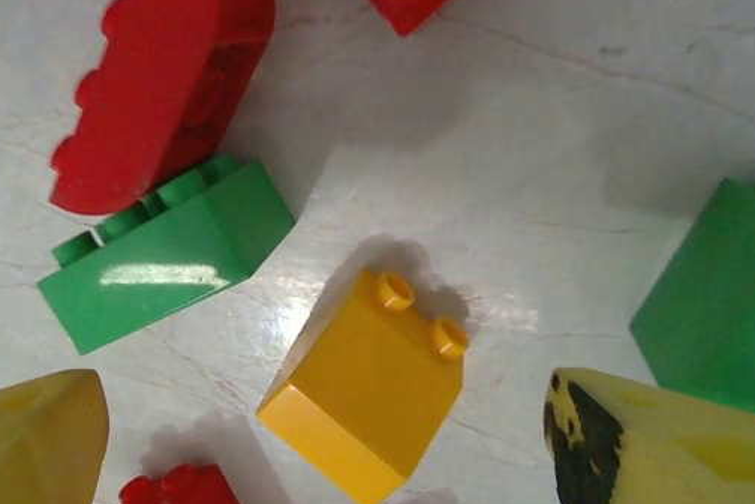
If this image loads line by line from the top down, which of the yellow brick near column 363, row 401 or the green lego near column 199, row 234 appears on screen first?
the green lego
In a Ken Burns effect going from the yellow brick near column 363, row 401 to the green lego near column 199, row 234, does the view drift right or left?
left
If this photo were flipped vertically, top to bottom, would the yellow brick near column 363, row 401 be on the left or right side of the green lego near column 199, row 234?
right
